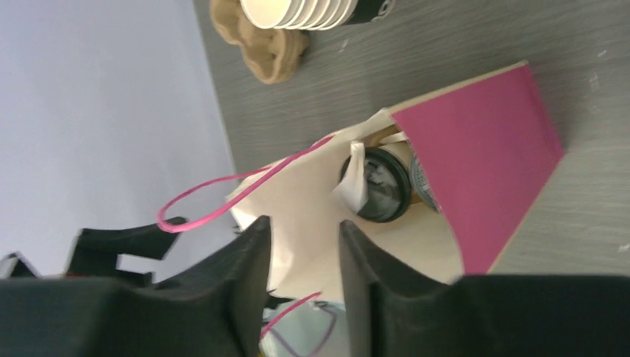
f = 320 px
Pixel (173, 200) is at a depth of 77.6 cm.
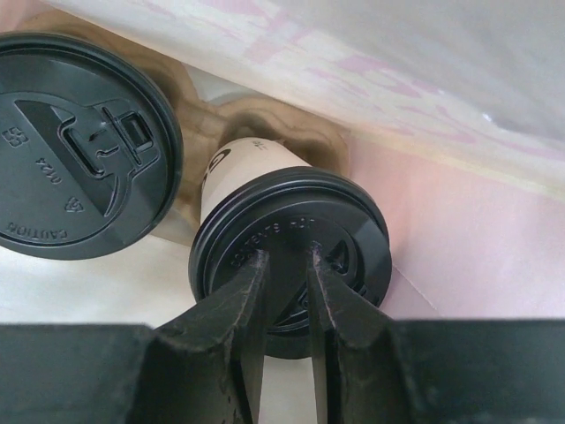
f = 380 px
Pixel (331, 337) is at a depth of 7.0 cm.
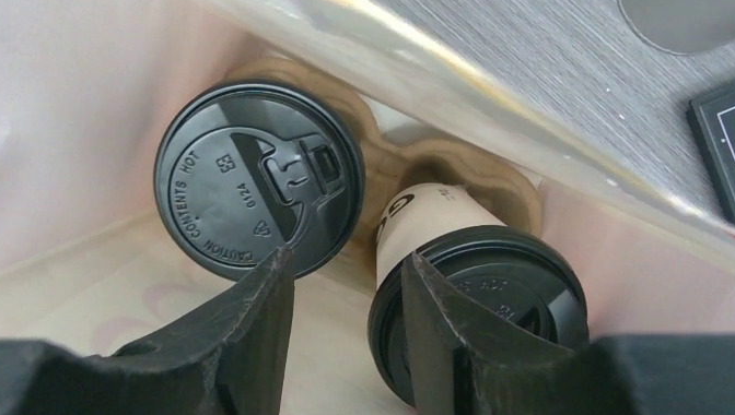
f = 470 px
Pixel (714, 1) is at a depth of 27.6 cm.
